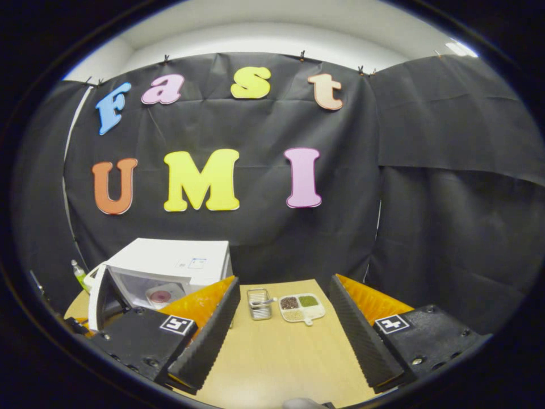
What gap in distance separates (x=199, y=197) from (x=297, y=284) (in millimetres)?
616

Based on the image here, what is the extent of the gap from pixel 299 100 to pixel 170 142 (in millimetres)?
658

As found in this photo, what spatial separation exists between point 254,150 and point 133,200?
0.605 meters

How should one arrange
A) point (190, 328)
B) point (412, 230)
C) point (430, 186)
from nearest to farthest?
point (190, 328)
point (430, 186)
point (412, 230)

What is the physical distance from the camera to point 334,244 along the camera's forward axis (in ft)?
2.904

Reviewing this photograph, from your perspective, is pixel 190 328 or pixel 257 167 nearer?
pixel 190 328

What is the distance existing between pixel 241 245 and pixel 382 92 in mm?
1225

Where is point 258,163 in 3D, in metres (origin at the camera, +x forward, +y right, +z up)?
(0.784, -0.062, 0.206)

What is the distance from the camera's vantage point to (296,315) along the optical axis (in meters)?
0.516

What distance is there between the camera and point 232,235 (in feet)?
2.623

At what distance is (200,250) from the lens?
57.4 cm

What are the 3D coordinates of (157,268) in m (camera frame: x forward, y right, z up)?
(0.419, -0.335, -0.208)

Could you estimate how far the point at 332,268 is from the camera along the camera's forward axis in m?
0.907

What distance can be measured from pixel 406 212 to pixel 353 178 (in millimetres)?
337

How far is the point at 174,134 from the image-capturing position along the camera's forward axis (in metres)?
0.691

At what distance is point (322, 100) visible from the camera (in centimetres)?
77.7

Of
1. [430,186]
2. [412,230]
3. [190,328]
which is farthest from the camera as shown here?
[412,230]

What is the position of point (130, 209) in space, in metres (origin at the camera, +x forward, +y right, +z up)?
(0.632, -0.634, -0.022)

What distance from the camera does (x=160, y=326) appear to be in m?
0.056

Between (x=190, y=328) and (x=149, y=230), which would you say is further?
(x=149, y=230)

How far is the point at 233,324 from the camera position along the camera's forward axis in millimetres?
476

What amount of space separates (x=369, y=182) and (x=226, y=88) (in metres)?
0.910
